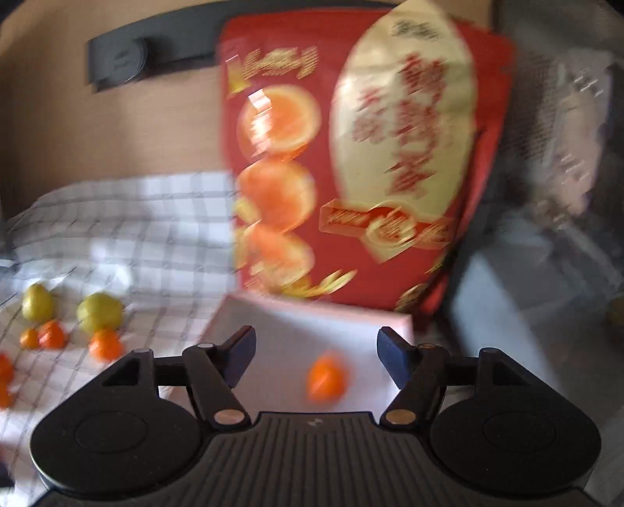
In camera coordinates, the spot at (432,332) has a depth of 0.345 m.
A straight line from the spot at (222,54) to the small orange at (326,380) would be 0.328 m long.
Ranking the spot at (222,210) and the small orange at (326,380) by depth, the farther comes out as the spot at (222,210).
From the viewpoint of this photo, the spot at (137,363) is 0.073 m away.
